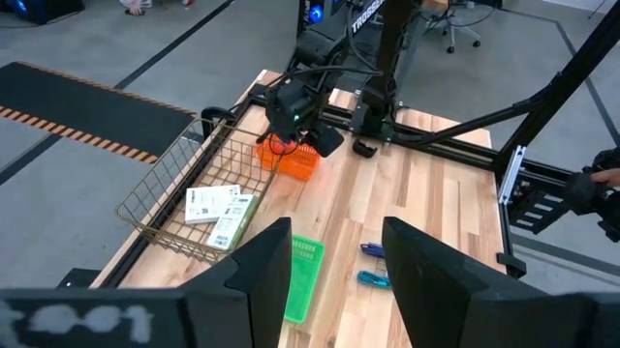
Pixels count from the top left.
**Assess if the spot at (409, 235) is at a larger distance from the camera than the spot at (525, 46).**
no

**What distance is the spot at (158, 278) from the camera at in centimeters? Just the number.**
58

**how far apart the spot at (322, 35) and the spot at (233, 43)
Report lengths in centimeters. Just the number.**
258

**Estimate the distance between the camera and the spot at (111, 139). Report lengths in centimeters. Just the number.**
186

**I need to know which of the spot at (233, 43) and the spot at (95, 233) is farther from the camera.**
spot at (233, 43)

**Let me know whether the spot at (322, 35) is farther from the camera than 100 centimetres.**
no

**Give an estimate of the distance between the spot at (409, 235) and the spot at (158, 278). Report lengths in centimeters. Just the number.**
61

